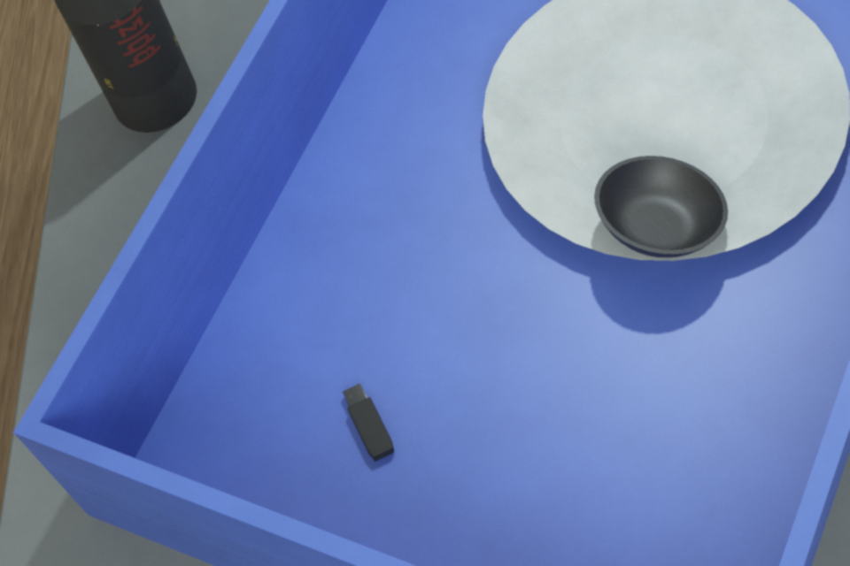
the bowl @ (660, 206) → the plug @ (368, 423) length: 22.3 centimeters
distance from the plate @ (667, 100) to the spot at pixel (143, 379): 37.8 centimeters
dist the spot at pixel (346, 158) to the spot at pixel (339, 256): 7.5 centimeters
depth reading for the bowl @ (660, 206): 93.4 centimeters
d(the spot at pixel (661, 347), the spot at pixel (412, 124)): 23.3 centimeters
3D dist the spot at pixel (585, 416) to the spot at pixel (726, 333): 9.8 centimeters
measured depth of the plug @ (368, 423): 89.7 centimeters
